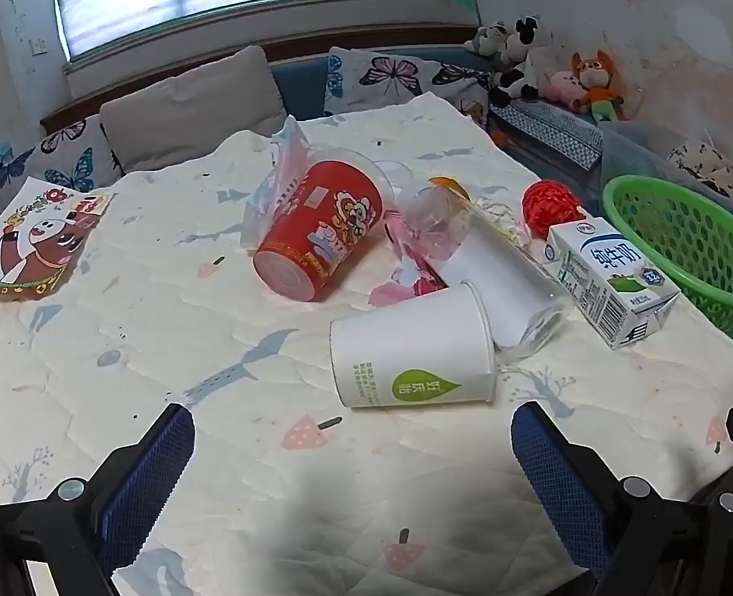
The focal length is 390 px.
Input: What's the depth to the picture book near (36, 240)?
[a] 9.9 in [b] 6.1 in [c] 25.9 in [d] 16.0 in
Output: [d]
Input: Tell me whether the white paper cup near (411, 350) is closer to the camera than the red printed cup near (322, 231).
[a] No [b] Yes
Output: [b]
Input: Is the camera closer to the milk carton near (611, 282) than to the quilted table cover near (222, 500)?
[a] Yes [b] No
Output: [b]
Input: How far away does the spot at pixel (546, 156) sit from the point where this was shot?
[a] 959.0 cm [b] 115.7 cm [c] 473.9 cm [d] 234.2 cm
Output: [b]
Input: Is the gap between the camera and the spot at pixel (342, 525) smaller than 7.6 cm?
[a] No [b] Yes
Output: [a]
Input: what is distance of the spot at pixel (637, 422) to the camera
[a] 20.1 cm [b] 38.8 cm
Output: [a]
